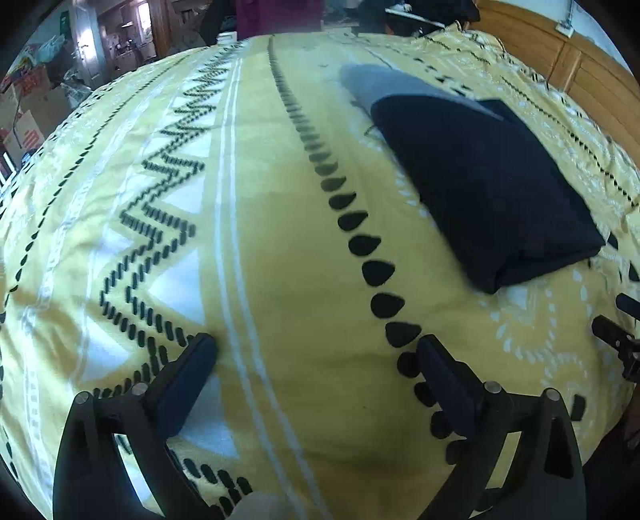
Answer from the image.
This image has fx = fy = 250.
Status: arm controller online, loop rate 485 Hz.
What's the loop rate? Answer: The loop rate is 485 Hz.
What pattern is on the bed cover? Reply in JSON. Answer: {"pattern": "dark zigzags, rows of dark spots and white lines"}
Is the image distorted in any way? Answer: Yes, wide-angle fisheye distortion.
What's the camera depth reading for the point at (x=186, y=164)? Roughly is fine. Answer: 7 inches
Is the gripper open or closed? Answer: It's open.
